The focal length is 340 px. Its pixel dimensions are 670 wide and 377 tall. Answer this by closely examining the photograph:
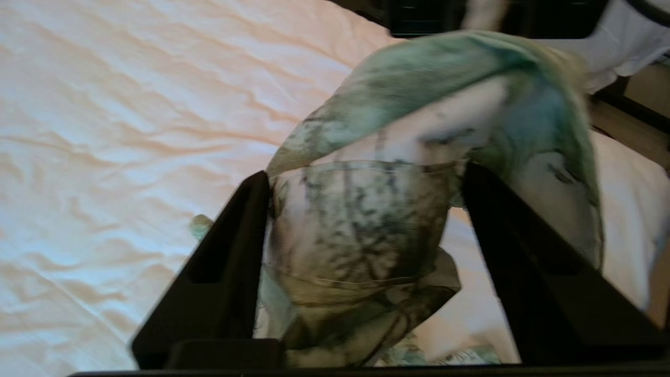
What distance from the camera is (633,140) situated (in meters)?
1.274

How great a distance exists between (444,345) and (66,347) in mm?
398

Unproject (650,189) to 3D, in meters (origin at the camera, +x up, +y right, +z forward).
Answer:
(0.005, 0.429, 0.460)

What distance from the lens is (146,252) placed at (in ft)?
1.303

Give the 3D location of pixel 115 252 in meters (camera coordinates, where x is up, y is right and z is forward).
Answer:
(-0.070, -0.262, 0.396)

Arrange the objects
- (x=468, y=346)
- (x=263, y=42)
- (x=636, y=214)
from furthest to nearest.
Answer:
(x=263, y=42)
(x=636, y=214)
(x=468, y=346)

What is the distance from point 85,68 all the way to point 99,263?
300 millimetres

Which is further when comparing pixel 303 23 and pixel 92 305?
pixel 303 23

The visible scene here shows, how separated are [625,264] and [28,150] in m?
0.781

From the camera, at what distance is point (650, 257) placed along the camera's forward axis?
0.426 metres

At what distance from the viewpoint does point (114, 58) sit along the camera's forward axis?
50.0cm

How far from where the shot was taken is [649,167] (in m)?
0.482

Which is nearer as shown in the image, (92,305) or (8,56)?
(92,305)

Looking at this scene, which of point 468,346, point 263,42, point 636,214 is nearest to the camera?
point 468,346

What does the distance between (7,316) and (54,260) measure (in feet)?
0.227

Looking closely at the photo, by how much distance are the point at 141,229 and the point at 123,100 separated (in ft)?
0.660

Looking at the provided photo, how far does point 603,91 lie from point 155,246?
63.08 inches

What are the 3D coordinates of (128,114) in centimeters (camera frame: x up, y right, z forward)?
(10.9, -29.3, 47.2)

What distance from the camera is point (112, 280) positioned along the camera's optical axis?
1.260ft

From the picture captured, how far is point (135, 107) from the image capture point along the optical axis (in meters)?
0.477

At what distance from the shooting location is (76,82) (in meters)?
0.485

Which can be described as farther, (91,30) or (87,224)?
(91,30)

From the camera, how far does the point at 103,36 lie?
0.511 m
